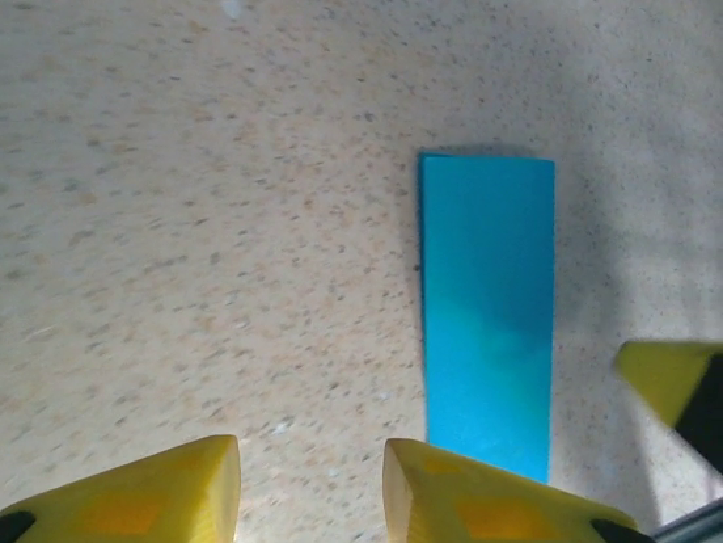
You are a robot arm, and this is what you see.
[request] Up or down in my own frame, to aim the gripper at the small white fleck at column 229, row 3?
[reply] up
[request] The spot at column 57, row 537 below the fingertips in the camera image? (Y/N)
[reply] Y
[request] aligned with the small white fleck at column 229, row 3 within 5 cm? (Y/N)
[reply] N
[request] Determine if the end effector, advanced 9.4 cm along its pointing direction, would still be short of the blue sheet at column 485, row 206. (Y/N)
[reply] Y
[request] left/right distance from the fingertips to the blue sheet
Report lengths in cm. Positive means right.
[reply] 9.2
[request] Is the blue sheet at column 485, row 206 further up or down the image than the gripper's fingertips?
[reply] up
